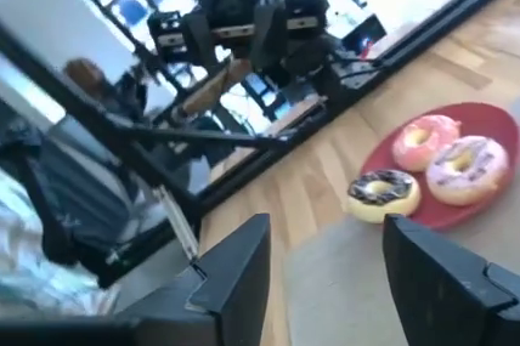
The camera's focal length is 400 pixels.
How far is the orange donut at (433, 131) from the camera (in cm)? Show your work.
True size ≈ 8.4 cm
Edge pixels: (397, 164), (448, 117)
Size in pixels = √((448 − 397)² + (164 − 117)²) = 69 px
Depth = focal length × true size / size in pixels = 400 × 8.4 / 69 = 48.7 cm
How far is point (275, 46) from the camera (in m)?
0.41
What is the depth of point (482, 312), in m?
0.06
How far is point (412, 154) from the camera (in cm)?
47.1
